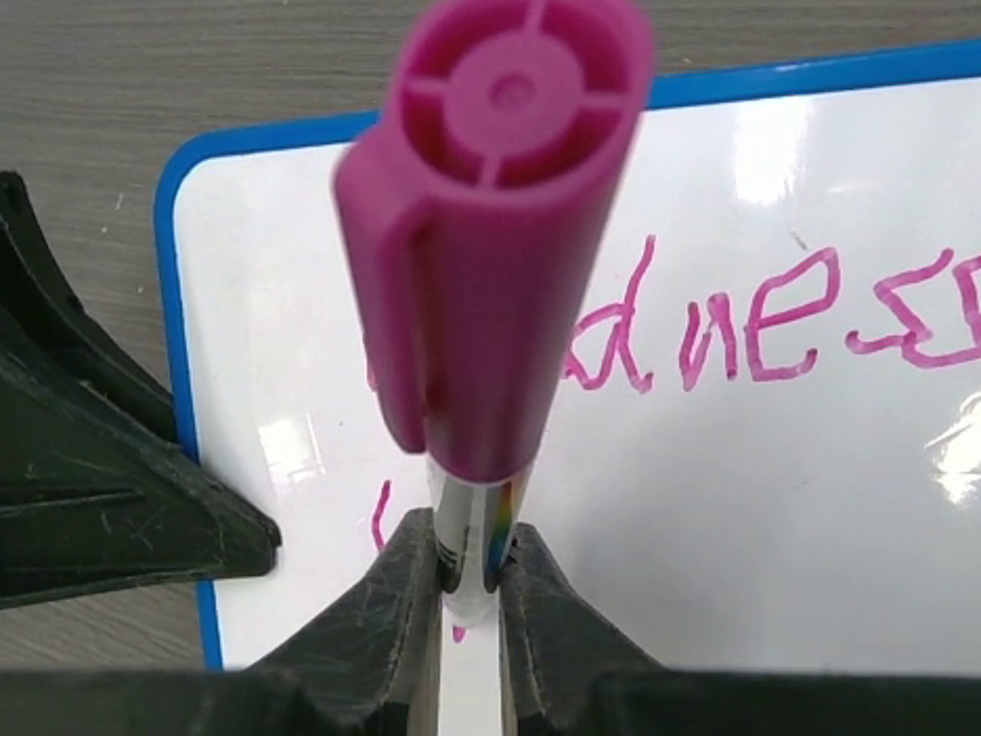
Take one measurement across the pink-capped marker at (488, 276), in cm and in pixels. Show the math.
Physical span ≈ 1.5 cm
Edge pixels: (342, 232), (579, 304)
Span in the image = √((579 - 342)² + (304 - 232)²) = 248 px
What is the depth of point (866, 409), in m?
0.147
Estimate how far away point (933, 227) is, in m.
0.137
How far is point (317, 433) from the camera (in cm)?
20.1
